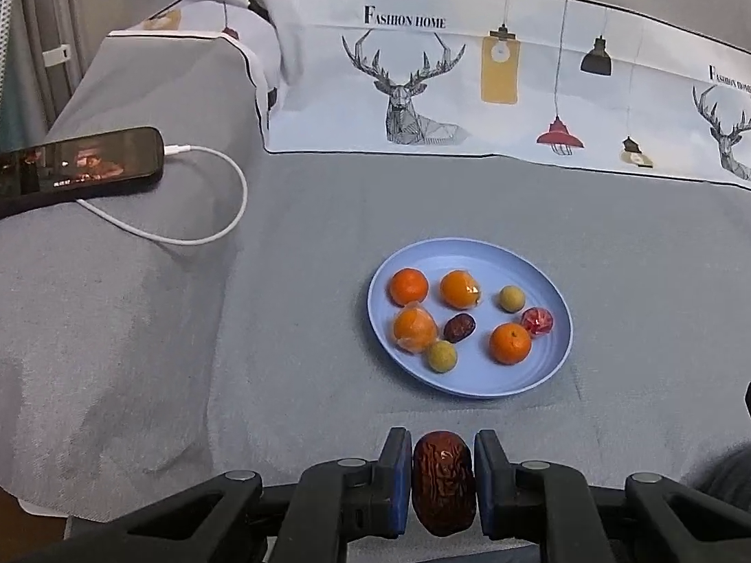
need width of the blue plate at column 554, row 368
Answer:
about 19.6 cm
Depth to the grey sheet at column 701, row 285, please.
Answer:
about 59.4 cm
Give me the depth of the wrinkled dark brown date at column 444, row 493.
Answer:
about 12.6 cm
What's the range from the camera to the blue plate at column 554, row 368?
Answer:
about 44.6 cm
